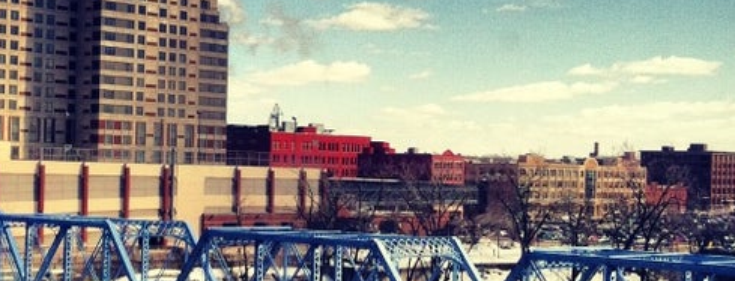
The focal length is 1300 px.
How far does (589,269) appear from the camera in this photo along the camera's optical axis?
110 feet

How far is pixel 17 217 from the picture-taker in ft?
180

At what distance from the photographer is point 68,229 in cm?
5124

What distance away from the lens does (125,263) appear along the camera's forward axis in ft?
159

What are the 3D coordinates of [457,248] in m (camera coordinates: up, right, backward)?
(-3.31, 2.76, -39.89)

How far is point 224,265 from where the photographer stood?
46.6m

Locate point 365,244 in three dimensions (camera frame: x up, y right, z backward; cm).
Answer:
(-312, -5, -3909)

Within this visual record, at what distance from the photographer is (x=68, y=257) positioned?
52256mm

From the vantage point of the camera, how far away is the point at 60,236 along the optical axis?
50918mm

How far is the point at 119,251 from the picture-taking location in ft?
160

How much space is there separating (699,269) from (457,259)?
388 inches

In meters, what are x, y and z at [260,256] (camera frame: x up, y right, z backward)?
(-3.86, -3.56, -43.33)

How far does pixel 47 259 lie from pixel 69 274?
298 cm

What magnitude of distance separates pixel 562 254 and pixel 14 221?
31123 mm

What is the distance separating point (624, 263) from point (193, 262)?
715 inches

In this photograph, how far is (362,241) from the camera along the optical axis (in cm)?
3928

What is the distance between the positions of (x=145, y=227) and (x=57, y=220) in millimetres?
3805
